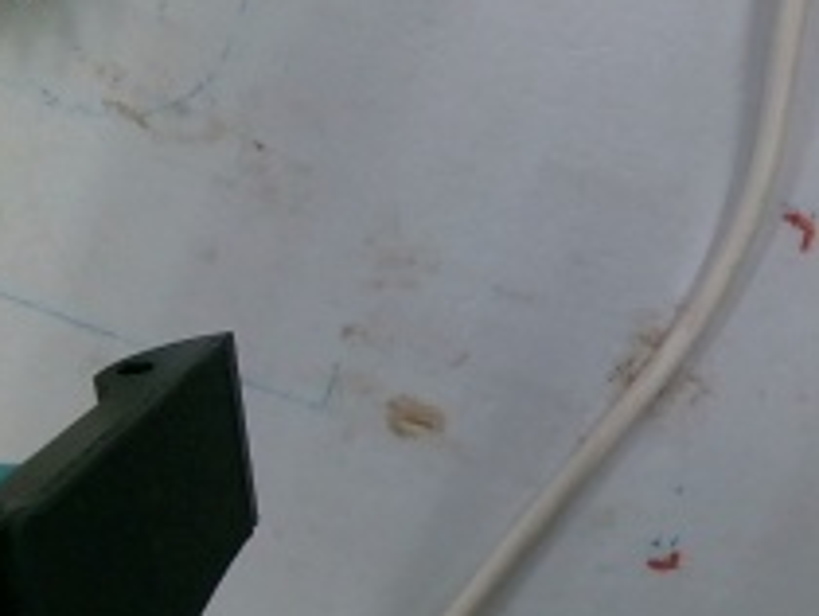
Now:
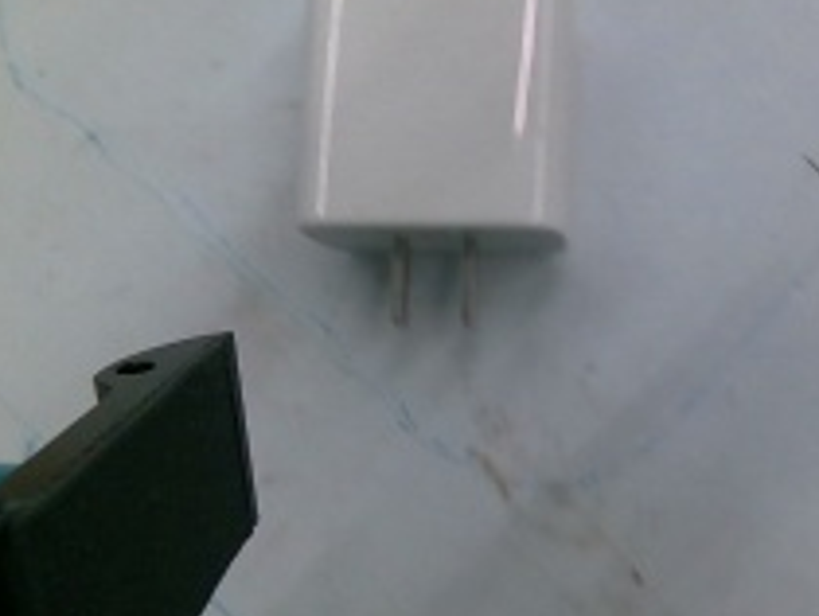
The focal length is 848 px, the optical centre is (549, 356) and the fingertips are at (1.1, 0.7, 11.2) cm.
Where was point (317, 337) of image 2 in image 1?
out of view
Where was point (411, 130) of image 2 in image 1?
out of view
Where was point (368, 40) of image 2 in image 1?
out of view
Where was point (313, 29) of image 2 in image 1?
out of view
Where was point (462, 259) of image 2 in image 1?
out of view
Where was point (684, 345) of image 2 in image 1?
out of view
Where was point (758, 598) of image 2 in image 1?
[347, 125]
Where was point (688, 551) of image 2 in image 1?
[288, 113]
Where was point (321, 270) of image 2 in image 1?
out of view
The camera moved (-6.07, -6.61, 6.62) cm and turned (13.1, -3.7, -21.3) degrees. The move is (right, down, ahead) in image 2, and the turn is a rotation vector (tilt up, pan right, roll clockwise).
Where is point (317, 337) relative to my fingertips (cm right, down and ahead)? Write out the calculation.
Match in image 1: out of view, so can't triangulate
Depth by eye ≈ 16.7 cm
Right of the camera = (x − centre x) × depth ÷ focal length = (317 − 549) × 16.7 ÷ 848 = -4.6 cm
Down from the camera = (y − centre y) × depth ÷ focal length = (337 − 356) × 16.7 ÷ 848 = -0.4 cm
Offset = (right, down, depth) − fingertips = (-4.6, -0.4, 16.7) − (1.1, 0.7, 11.2) = (-5.7, -1.1, 5.5) cm
Between the fingers? no
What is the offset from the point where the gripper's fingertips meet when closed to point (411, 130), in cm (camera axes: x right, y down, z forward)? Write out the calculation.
Match in image 1: out of view, so can't triangulate
Depth by eye ≈ 14.1 cm
Right of the camera = (x − centre x) × depth ÷ focal length = (411 − 549) × 14.1 ÷ 848 = -2.3 cm
Down from the camera = (y − centre y) × depth ÷ focal length = (130 − 356) × 14.1 ÷ 848 = -3.8 cm
Offset = (right, down, depth) − fingertips = (-2.3, -3.8, 14.1) − (1.1, 0.7, 11.2) = (-3.4, -4.5, 2.9) cm
Between the fingers? no
